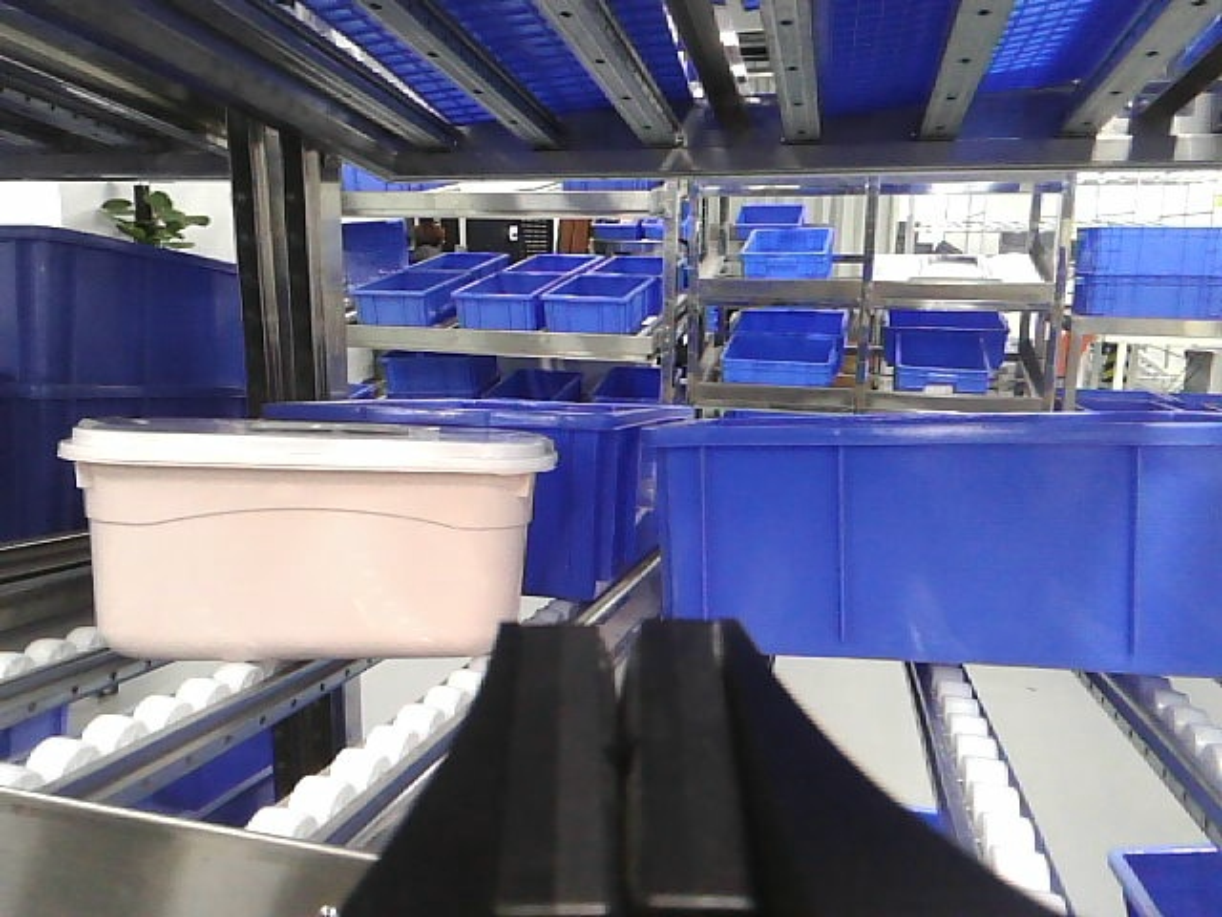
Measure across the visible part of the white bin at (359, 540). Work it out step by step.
Actual span ≈ 27.5 cm
Edges: (92, 540), (524, 540)
Apparent span = 524 − 92 = 432 px
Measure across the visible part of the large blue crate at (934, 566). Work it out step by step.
Actual span ≈ 17.0 cm
Edges: (934, 417), (934, 660)
Apparent span = 660 − 417 = 243 px
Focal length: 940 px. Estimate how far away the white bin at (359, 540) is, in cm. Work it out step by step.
Depth = focal length × actual span ÷ apparent span = 940 × 27.5 ÷ 432 = 59.8 cm
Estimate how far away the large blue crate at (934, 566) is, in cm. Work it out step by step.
Depth = focal length × actual span ÷ apparent span = 940 × 17.0 ÷ 243 = 65.8 cm
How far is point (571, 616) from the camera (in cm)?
81.6
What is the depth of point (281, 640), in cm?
63.9
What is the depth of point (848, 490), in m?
0.666
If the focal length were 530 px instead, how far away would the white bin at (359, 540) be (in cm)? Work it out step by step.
Depth = focal length × actual span ÷ apparent span = 530 × 27.5 ÷ 432 = 33.7 cm
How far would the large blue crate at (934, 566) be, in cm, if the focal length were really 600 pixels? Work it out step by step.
Depth = focal length × actual span ÷ apparent span = 600 × 17.0 ÷ 243 = 42.0 cm
